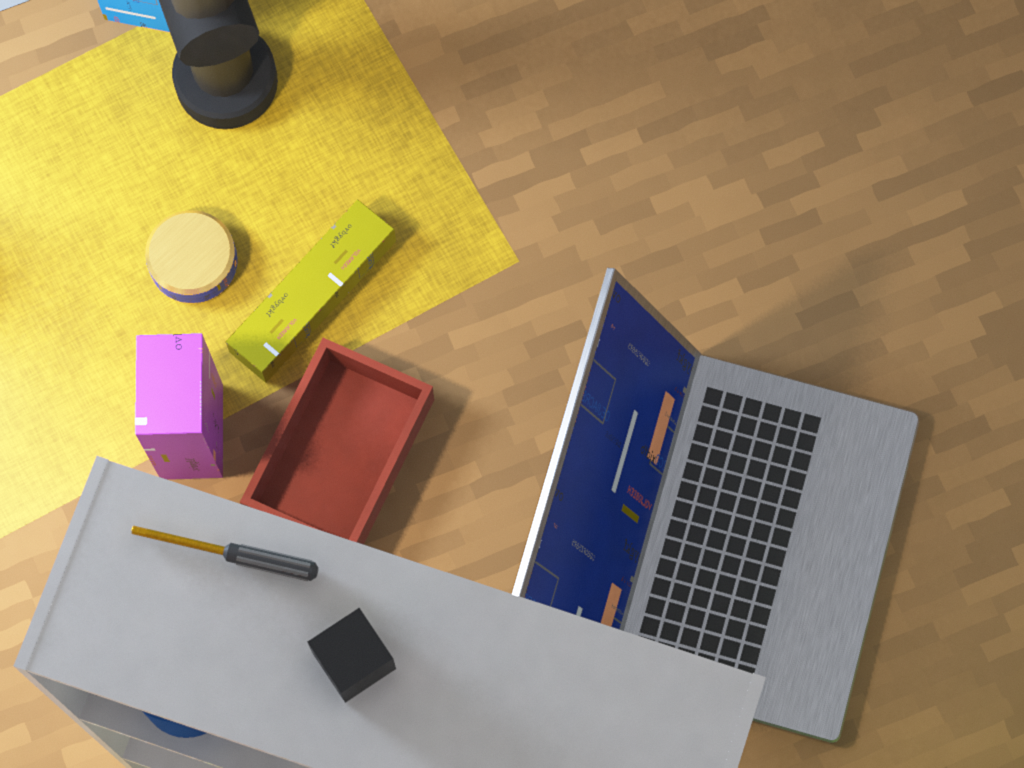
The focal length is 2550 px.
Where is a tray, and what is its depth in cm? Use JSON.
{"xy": [340, 443], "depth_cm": 239.8}
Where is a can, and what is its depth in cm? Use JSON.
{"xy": [191, 256], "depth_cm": 241.7}
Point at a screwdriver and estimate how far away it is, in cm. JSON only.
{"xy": [243, 555], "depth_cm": 169.7}
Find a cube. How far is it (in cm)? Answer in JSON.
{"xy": [352, 655], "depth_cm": 165.1}
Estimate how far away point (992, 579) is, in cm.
236.4
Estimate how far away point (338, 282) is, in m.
2.41
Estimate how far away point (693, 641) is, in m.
2.33
